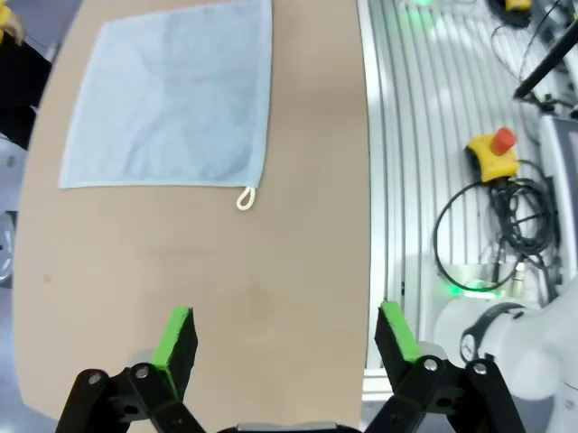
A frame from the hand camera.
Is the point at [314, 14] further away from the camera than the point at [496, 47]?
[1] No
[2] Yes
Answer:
1
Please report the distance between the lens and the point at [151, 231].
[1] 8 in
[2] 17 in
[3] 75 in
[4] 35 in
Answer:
2
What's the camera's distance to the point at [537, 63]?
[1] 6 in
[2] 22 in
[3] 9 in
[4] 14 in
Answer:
2
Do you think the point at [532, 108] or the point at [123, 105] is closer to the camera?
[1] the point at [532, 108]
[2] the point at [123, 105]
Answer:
2
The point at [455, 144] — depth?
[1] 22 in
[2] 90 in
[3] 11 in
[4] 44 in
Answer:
1
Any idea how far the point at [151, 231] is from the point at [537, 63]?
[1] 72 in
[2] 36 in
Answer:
2
